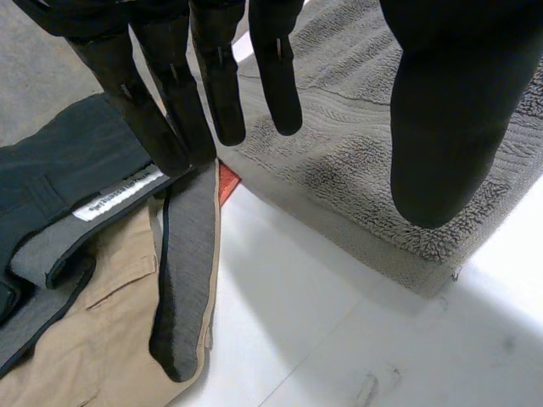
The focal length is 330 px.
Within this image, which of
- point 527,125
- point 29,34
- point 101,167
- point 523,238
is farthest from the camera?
point 29,34

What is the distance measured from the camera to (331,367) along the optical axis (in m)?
0.143

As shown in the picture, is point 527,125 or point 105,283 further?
point 105,283

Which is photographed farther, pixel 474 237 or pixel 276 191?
pixel 276 191

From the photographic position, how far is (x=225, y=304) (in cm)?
20.4

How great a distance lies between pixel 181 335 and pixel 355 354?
10.7cm

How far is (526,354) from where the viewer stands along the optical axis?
4.37 inches

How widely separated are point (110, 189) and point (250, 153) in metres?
0.111

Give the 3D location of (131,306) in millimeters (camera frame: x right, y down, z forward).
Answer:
(-86, 61, 202)

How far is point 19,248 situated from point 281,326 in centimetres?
17.3

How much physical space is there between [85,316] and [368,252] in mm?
181

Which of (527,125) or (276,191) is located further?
(276,191)

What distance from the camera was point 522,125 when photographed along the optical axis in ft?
0.516

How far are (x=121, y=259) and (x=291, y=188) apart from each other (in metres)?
0.127

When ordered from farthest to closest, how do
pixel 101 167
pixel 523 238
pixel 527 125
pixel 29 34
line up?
pixel 29 34 → pixel 101 167 → pixel 527 125 → pixel 523 238

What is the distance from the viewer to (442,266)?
14.1 centimetres

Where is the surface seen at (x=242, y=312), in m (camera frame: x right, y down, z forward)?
(-0.017, 0.061, 0.192)

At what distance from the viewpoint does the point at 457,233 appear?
145 mm

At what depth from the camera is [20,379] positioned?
199 millimetres

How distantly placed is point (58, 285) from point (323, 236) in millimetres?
170

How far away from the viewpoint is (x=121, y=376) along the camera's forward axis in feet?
0.557

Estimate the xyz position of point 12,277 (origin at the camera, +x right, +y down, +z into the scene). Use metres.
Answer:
(-0.171, 0.047, 0.217)

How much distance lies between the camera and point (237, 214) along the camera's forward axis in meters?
0.252
